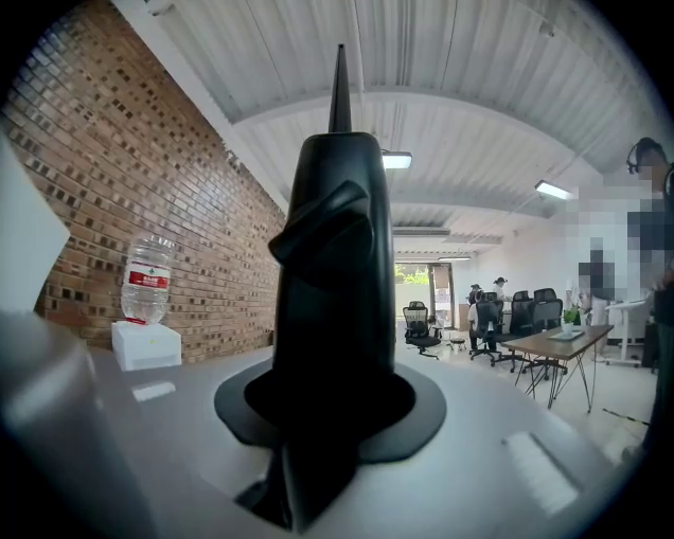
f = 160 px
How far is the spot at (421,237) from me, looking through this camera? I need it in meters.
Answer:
3.02
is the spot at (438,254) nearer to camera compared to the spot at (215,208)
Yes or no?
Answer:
no
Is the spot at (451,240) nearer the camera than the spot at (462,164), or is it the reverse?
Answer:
spot at (462,164)
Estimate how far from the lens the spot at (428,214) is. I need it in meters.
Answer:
2.66
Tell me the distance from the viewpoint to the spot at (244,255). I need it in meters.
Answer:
1.37
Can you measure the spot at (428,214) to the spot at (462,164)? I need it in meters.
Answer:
1.24
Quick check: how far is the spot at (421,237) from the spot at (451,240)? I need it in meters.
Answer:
1.14
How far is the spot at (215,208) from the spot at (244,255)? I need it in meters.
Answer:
0.50
